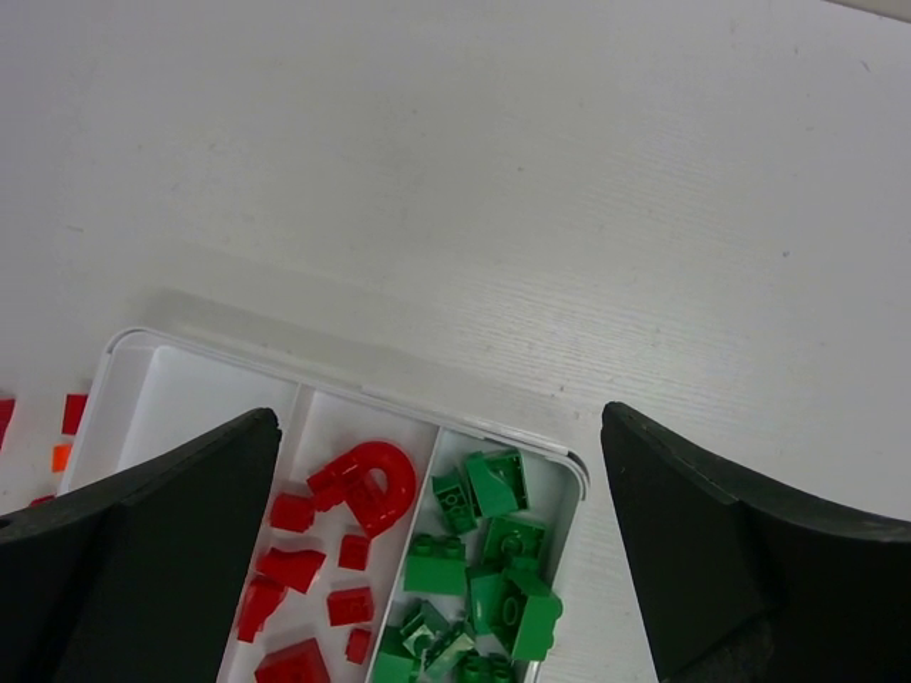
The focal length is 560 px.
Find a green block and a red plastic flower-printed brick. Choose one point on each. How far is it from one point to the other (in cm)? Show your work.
Green block: at (434, 562), depth ≈ 29.5 cm
Red plastic flower-printed brick: at (349, 605), depth ≈ 31.6 cm
Difference across the image ≈ 5.9 cm
Depth difference = 31.6 - 29.5 = 2.1 cm
Straight-line distance = √(difference across the image² + depth difference²) = √(5.9² + 2.1²) = 6.3 cm
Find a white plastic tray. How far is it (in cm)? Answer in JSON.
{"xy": [162, 390], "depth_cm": 33.4}
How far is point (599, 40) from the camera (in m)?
0.356
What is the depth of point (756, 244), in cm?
34.9
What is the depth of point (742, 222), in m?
0.350
